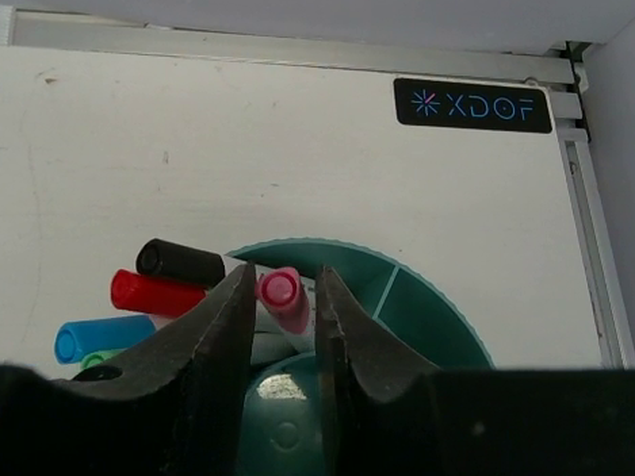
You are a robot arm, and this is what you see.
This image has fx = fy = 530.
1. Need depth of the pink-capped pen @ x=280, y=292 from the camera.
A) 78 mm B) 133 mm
B) 133 mm
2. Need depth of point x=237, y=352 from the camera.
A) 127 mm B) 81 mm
A) 127 mm
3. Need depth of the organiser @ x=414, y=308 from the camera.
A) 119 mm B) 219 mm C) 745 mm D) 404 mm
B) 219 mm
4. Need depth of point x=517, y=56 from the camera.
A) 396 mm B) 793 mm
A) 396 mm
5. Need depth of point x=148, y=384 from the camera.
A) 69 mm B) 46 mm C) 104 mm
A) 69 mm
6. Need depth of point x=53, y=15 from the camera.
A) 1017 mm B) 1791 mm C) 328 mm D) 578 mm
C) 328 mm
